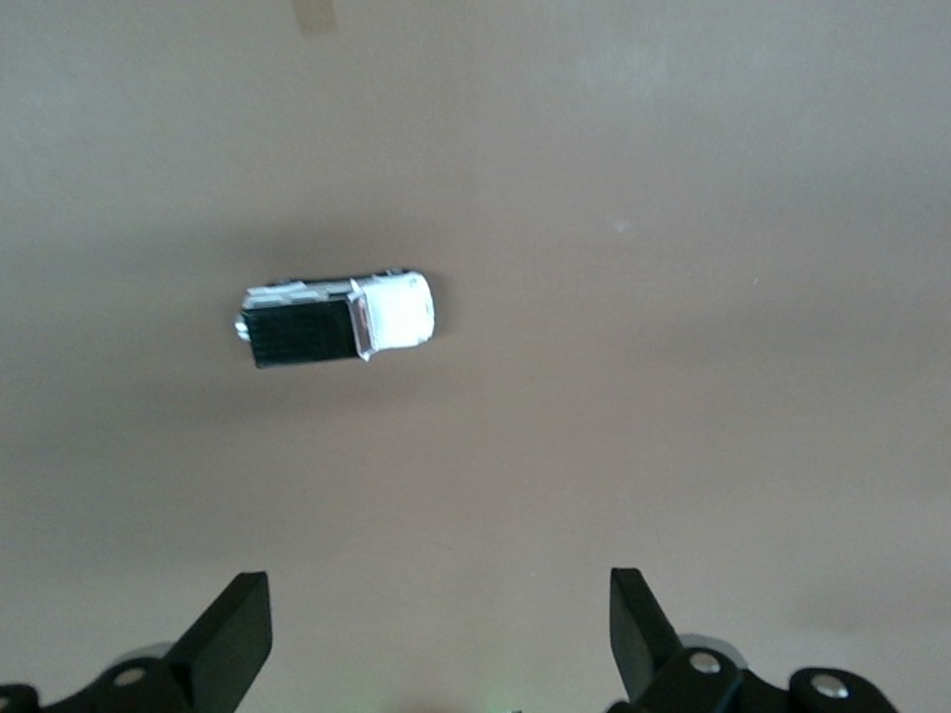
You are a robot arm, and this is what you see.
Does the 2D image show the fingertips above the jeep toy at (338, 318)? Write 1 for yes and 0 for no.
0.
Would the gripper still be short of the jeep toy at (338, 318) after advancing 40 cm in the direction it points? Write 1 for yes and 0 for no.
0
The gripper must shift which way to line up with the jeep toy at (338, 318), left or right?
My answer: left.
